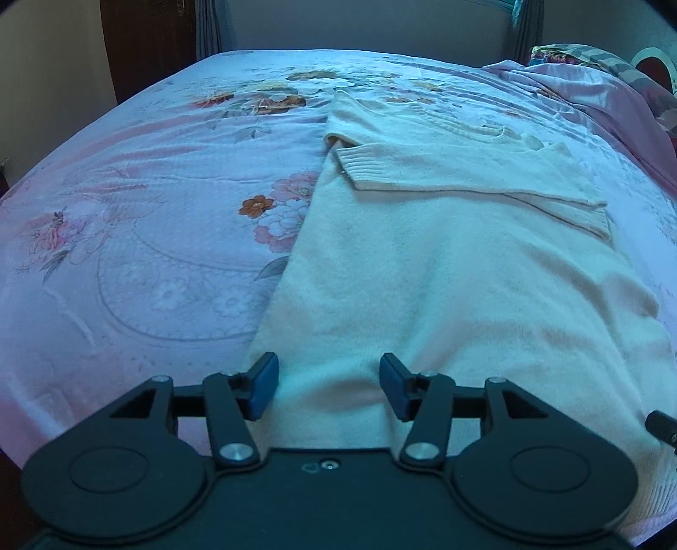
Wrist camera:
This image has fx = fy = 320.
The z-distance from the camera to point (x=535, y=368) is 16.0 cm.
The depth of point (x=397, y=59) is 87.5 cm.
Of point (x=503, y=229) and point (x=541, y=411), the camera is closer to point (x=541, y=411).
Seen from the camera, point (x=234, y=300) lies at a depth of 19.5 cm.
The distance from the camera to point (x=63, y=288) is 20.5 cm.
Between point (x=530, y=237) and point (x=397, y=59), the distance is 97.9 cm.
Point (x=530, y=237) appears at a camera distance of 24.8 cm.
